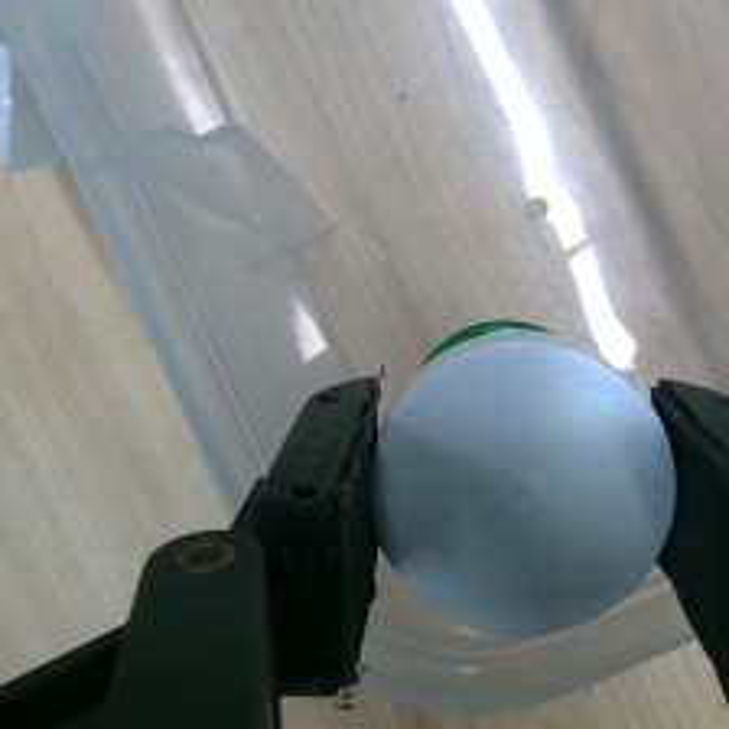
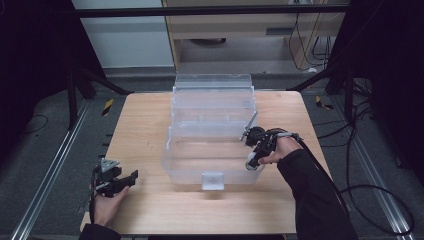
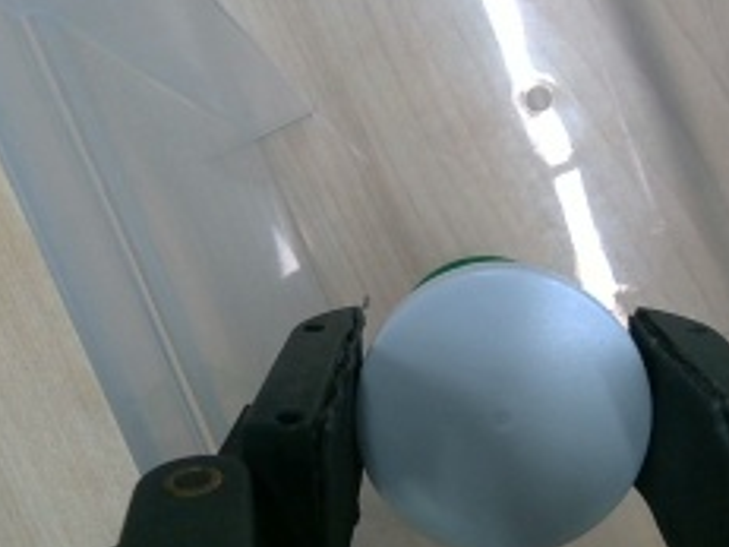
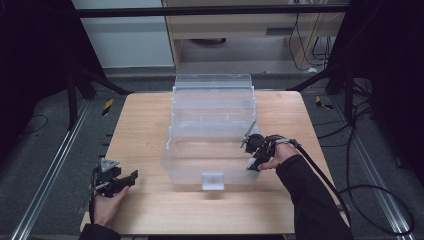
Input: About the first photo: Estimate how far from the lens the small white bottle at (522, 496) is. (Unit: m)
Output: Maybe 0.085m.
